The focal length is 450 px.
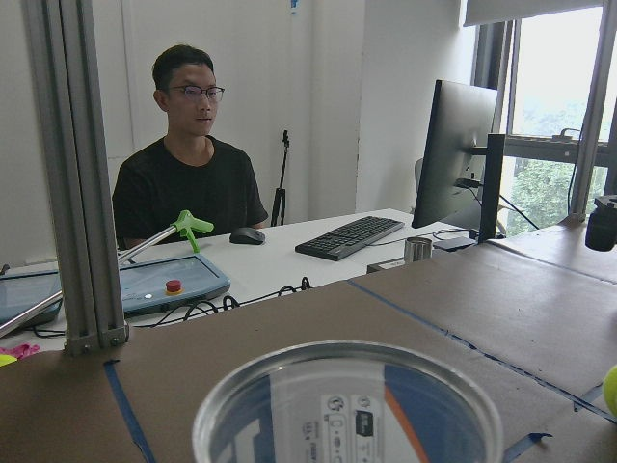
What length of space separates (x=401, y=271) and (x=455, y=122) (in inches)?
15.88

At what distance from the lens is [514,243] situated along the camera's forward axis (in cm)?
101.6

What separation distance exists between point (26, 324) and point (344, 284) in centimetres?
57.8

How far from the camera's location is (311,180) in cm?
272.0

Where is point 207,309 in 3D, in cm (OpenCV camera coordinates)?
(-20.0, 14.8, 88.8)

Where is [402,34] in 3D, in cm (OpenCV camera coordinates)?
(50.2, -107.4, 240.9)

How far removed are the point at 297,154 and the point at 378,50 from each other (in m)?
0.756

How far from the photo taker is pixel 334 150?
2.544m

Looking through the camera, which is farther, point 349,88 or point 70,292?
point 349,88

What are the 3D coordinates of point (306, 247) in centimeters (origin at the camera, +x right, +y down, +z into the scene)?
(-0.8, 3.7, 125.1)

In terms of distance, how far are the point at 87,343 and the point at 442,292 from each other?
53.2 cm

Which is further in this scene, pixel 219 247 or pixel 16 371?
pixel 219 247

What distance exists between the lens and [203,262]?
1.071m

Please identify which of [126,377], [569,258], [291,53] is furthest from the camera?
[291,53]

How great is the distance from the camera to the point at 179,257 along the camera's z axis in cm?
110.7

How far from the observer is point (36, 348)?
739 mm

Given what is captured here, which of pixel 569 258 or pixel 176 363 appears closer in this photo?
pixel 176 363

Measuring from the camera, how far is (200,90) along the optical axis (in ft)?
4.249

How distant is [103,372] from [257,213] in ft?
3.599

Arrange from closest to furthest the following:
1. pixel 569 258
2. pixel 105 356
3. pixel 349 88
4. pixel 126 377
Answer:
1. pixel 126 377
2. pixel 105 356
3. pixel 569 258
4. pixel 349 88

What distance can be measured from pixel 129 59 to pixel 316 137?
108.5 centimetres

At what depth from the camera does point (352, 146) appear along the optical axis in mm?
2432

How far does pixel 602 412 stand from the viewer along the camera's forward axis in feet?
1.490
